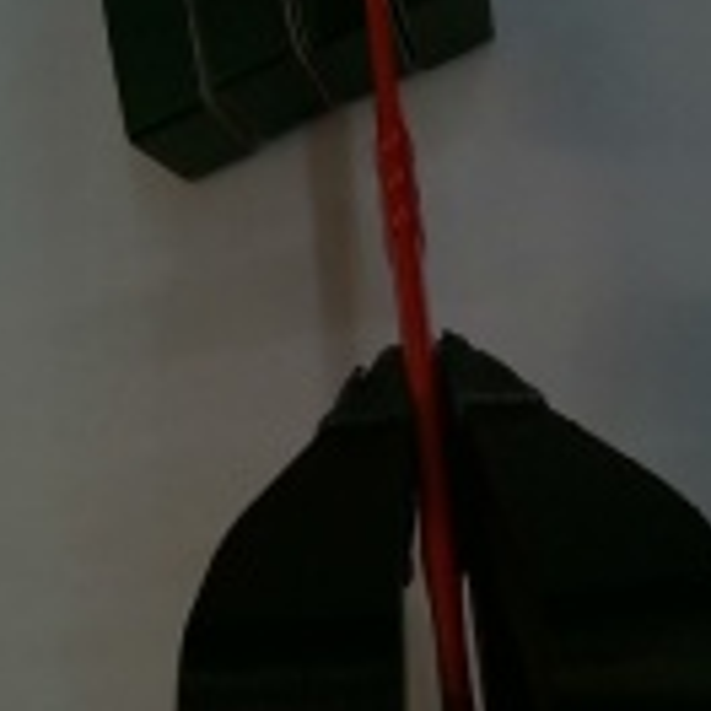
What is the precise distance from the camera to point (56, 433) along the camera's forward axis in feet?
0.74

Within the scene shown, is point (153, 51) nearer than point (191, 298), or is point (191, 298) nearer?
point (153, 51)

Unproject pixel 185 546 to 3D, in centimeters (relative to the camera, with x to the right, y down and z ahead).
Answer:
(-4.2, 3.6, 21.6)

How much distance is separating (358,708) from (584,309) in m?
0.14

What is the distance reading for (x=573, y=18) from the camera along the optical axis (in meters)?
0.20

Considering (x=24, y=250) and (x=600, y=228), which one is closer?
(x=600, y=228)

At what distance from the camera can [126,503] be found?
0.22 metres

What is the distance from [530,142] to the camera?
0.668ft

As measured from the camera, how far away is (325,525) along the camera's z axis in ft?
0.29

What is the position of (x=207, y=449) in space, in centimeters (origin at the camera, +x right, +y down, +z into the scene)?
(-3.7, 1.8, 21.6)

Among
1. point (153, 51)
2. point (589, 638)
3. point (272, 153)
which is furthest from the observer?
point (272, 153)

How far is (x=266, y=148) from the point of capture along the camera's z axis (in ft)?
0.72

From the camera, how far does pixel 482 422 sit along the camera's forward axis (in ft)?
0.35

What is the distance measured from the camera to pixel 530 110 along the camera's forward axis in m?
0.20

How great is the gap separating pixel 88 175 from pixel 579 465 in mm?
173

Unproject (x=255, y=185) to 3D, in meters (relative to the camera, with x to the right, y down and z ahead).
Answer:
(-0.026, -0.033, 0.218)

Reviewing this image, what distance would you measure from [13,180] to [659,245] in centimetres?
17.2

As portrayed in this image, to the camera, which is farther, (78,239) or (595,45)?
(78,239)

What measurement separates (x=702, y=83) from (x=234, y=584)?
163 mm

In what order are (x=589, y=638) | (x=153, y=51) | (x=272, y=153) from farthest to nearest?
(x=272, y=153)
(x=153, y=51)
(x=589, y=638)

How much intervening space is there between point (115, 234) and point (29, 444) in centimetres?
4.7

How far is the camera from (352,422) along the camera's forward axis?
0.355ft

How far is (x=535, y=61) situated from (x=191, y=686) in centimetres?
16.3
